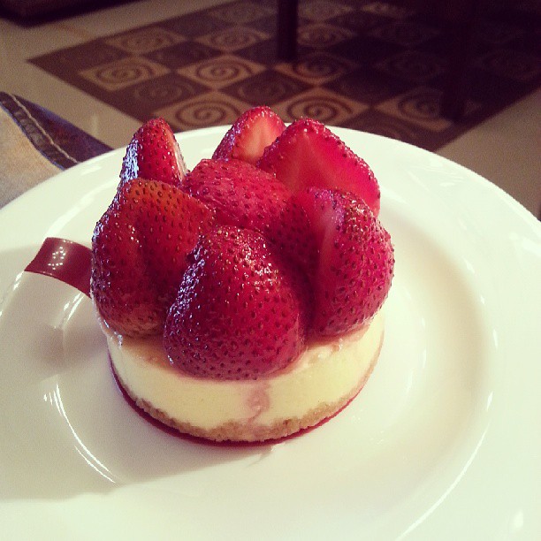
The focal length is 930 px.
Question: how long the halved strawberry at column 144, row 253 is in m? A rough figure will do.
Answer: 0.04

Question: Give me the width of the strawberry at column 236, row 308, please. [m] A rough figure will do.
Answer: 0.04

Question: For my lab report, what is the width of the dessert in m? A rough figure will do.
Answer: 0.08

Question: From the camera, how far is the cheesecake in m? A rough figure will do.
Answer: 0.25

